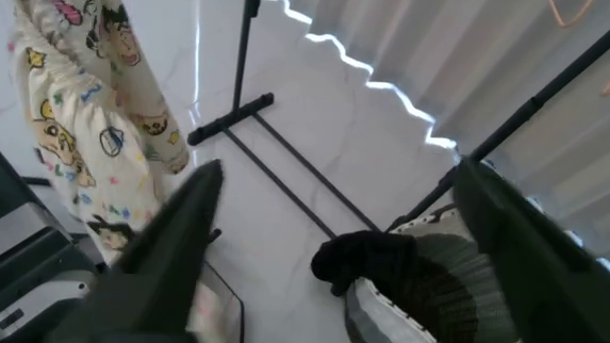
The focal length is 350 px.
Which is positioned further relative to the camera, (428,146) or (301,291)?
(428,146)

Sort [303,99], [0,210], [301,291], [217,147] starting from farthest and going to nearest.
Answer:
[303,99], [217,147], [301,291], [0,210]

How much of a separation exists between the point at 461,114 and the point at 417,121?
0.699 ft

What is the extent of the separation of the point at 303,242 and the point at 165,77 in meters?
0.838

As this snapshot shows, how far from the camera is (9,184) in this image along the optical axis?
512 millimetres

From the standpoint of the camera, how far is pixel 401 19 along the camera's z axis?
51.18 inches

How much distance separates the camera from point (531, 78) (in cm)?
112.5

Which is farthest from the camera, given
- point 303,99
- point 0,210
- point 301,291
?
point 303,99

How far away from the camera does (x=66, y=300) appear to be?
46.6 centimetres

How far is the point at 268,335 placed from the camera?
96.3 centimetres

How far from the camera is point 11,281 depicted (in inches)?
18.55

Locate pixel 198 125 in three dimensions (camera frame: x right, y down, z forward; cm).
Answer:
(-39.0, -17.0, 127.7)

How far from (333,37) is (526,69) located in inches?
32.57

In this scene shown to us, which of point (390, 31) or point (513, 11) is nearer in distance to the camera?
point (513, 11)

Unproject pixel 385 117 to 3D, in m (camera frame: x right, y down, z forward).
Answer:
(0.361, -0.238, 1.520)

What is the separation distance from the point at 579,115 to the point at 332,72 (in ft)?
3.146

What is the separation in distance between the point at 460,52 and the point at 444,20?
12.8cm

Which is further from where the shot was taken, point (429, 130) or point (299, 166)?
point (429, 130)

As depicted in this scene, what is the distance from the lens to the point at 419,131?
151.7 centimetres

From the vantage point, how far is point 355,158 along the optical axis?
137.6 cm

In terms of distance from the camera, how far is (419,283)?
1.072 meters

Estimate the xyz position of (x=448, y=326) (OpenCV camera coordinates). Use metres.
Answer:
(0.436, 0.469, 1.014)

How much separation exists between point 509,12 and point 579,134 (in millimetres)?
489
